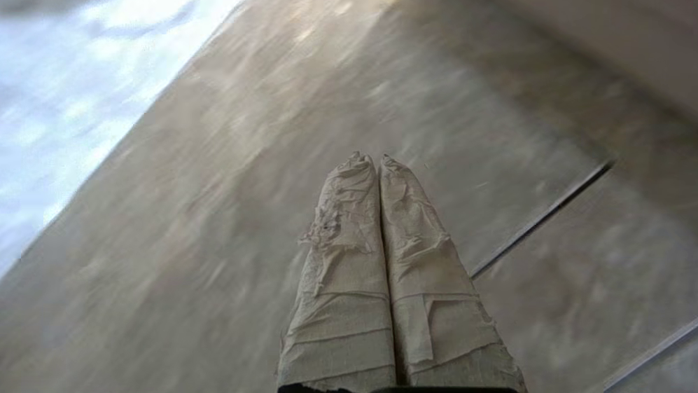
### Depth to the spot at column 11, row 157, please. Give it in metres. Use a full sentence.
The spot at column 11, row 157 is at a depth of 0.516 m.

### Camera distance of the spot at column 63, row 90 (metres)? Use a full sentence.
The distance from the camera to the spot at column 63, row 90 is 0.493 m.

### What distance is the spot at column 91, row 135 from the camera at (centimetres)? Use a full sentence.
Looking through the camera, the spot at column 91, row 135 is about 54.2 cm away.

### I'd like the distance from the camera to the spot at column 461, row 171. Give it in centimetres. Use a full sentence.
Looking through the camera, the spot at column 461, row 171 is about 28.3 cm away.

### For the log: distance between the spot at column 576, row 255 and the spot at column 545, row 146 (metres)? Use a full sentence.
As the crow flies, the spot at column 576, row 255 to the spot at column 545, row 146 is 0.065 m.

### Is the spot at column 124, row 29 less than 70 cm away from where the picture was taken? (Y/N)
Y

